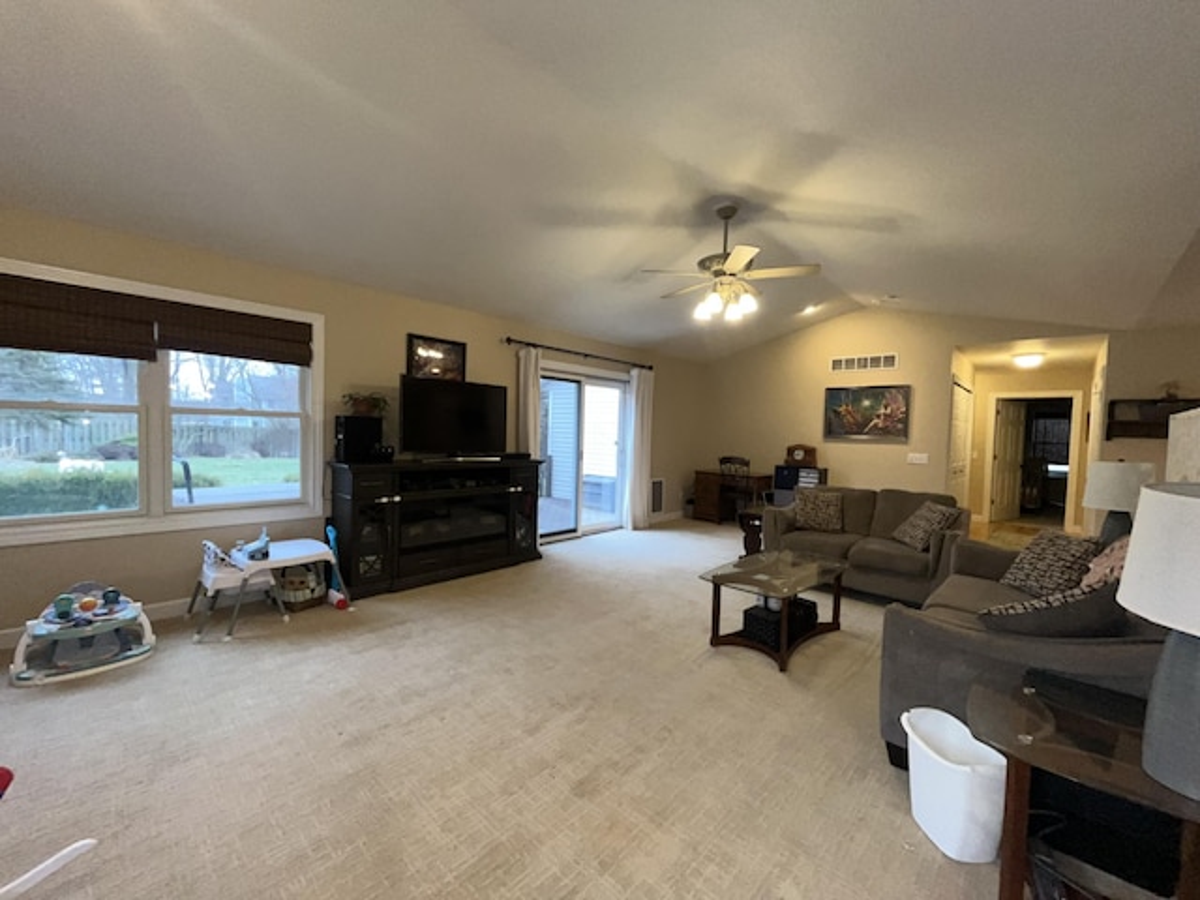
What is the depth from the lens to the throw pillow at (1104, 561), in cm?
220.7
